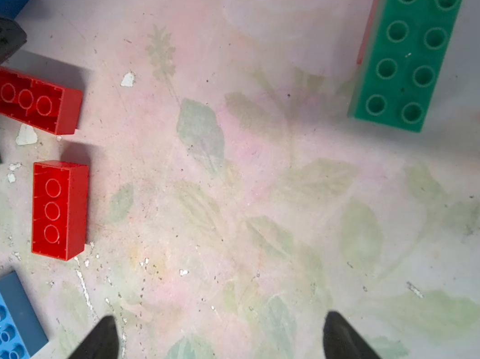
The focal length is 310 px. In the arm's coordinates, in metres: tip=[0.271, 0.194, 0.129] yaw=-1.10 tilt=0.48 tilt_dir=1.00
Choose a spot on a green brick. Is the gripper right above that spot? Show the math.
Green brick: pixel (418, 7)
Where the gripper would land: (259, 222)
Gap right in the image ~ 0.077 m
Gap up in the image ~ 0.112 m
Image right, in the arm's axes = (cos(yaw), sin(yaw)) = (cos(-1.10), sin(-1.10)) = (0.454, -0.891)
Image up, in the arm's axes = (-sin(yaw), cos(yaw)) = (0.891, 0.454)
Move = gap right * image right + gap up * image up = 0.077 * (0.454, -0.891) + 0.112 * (0.891, 0.454) = (0.135, -0.018) m
New position = tip + move = (0.271, 0.194) + (0.135, -0.018) = (0.406, 0.176) m
Distance to move = sqrt(0.135**2 + (-0.018)**2) = 0.136 m
Lined up (within 0.02 m)? 0.136 >= 0.02, so no
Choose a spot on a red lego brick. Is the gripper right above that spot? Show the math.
Red lego brick: pixel (43, 105)
Where the gripper would land: (259, 222)
Gap right in the image ~ -0.153 m
Gap up in the image ~ 0.074 m
Image right, in the arm's axes = (cos(yaw), sin(yaw)) = (cos(-1.10), sin(-1.10)) = (0.454, -0.891)
Image up, in the arm's axes = (-sin(yaw), cos(yaw)) = (0.891, 0.454)
Move = gap right * image right + gap up * image up = -0.153 * (0.454, -0.891) + 0.074 * (0.891, 0.454) = (-0.004, 0.170) m
New position = tip + move = (0.271, 0.194) + (-0.004, 0.170) = (0.267, 0.364) m
Distance to move = sqrt((-0.004)**2 + 0.170**2) = 0.170 m
Lined up (within 0.02 m)? 0.170 >= 0.02, so no
